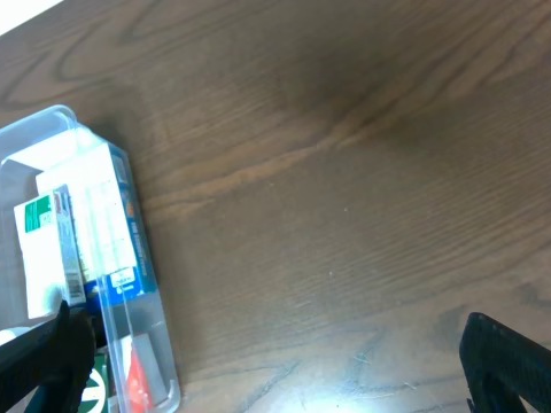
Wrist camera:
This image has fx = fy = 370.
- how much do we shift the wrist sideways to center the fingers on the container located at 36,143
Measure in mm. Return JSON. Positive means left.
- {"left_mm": 249}
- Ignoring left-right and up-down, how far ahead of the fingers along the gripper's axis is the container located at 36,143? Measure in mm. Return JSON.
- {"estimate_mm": 297}
